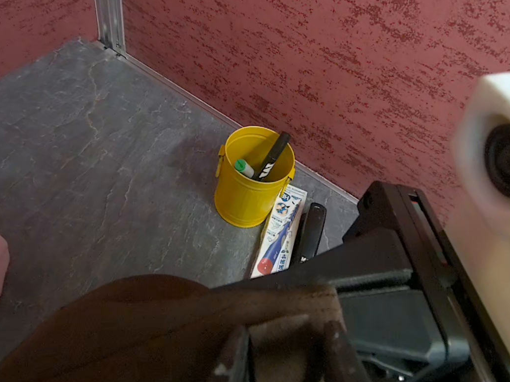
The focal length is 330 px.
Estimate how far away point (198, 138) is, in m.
0.58
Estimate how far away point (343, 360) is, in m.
0.08
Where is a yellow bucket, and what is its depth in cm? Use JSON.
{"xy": [246, 197], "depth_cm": 44.9}
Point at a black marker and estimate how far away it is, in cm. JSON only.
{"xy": [279, 146], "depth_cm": 46.4}
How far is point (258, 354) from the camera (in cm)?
8.9
